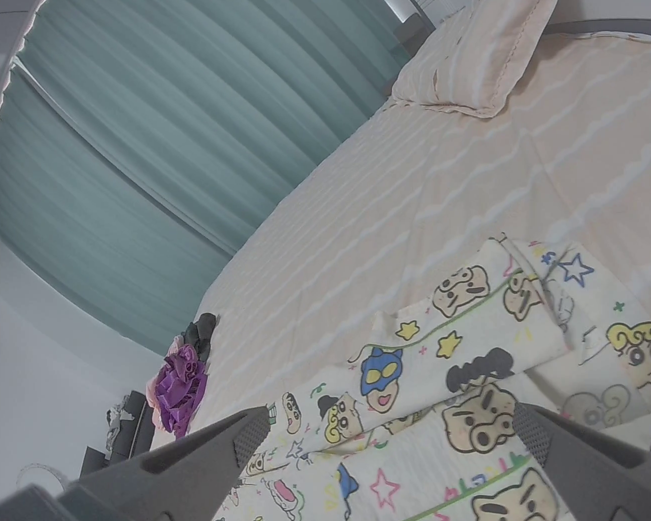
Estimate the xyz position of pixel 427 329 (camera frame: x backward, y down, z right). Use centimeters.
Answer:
(-19.3, 5.6, 8.2)

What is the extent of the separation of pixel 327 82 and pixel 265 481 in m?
1.622

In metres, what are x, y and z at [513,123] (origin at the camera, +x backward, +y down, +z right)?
(-0.279, -0.202, 0.251)

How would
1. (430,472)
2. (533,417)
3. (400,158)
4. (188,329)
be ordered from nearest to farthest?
1. (533,417)
2. (430,472)
3. (400,158)
4. (188,329)

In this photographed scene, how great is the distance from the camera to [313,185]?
101.5 cm

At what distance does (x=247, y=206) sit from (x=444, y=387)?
1.686 metres

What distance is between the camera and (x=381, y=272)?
31.3 cm

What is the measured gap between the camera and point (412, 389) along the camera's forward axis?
0.522ft

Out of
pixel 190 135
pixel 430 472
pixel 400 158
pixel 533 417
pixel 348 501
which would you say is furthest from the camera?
pixel 190 135

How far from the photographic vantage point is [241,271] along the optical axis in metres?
1.083

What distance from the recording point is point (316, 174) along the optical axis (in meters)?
1.146

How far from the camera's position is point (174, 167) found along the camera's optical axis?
150.5 centimetres

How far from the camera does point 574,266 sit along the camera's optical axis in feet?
0.422

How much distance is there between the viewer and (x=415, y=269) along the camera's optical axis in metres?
0.267

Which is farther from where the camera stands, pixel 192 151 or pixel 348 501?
pixel 192 151

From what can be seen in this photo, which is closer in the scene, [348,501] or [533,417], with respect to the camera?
[533,417]

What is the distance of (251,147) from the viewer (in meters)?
1.476

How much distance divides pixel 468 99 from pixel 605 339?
460 mm

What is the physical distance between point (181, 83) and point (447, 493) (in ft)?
6.028

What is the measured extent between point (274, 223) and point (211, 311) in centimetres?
48.1

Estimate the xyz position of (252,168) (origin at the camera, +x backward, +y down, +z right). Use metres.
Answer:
(-1.545, -0.548, -0.452)

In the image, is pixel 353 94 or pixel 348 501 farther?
pixel 353 94

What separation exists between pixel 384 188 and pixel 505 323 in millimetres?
371
